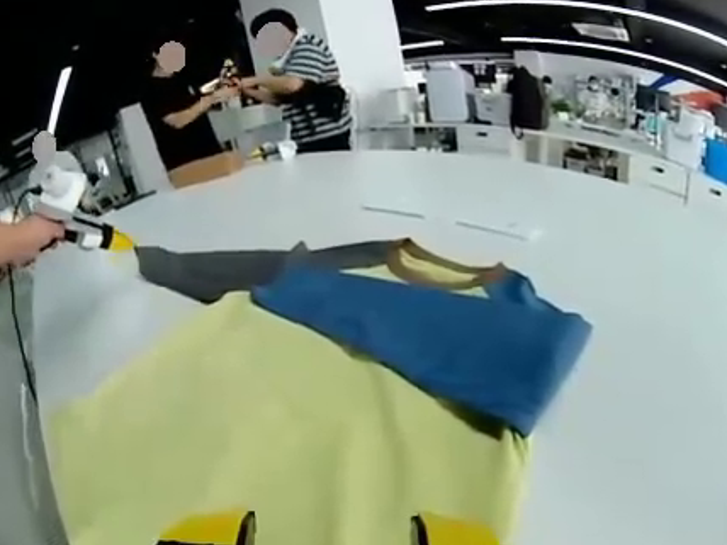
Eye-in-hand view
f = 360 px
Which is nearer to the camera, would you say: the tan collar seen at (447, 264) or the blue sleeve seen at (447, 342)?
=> The blue sleeve
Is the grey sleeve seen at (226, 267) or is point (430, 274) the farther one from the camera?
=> The grey sleeve seen at (226, 267)
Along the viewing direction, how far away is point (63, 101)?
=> Around 3560 mm
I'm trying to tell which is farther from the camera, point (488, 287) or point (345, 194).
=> Point (345, 194)
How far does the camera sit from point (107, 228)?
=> Around 458 mm
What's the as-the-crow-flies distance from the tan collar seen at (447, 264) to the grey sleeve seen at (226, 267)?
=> Around 281 mm
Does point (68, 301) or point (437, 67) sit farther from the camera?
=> Point (437, 67)
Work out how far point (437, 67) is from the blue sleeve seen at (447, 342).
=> Around 2518 mm
